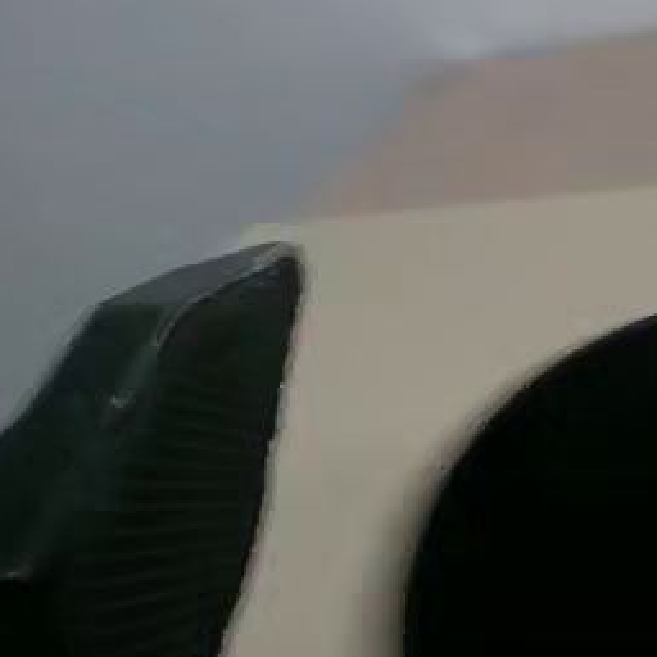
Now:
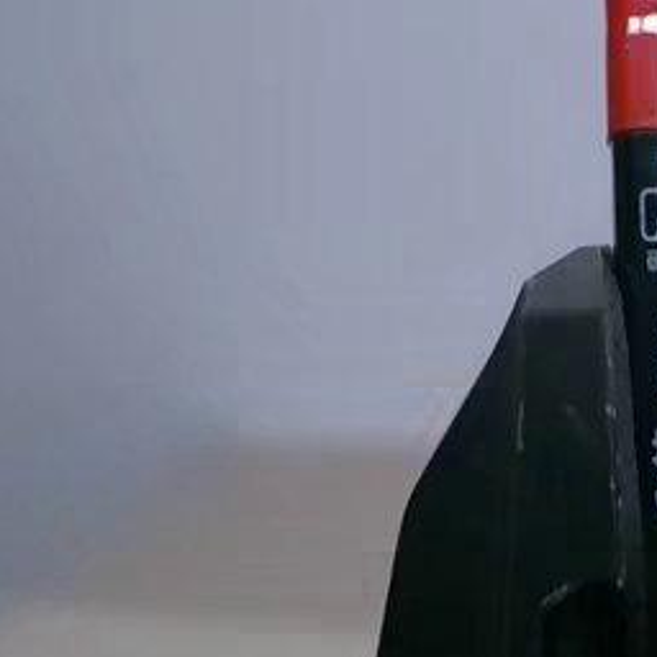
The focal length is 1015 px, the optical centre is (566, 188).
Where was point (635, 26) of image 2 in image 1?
moved
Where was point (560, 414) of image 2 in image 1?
on the gripper
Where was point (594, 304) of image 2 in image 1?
on the gripper
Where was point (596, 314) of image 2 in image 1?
on the gripper
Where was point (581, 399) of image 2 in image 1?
on the gripper
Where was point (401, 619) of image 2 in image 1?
on the gripper
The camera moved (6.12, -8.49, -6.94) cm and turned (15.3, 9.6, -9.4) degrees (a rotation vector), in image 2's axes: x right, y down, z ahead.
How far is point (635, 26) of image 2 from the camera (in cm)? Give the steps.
Match in image 1: it moved, so can't triangulate
Depth by eye ≈ 10.5 cm
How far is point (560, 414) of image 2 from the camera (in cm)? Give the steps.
Match in image 1: it moves with the camera, so can't triangulate
Depth by eye ≈ 7.0 cm
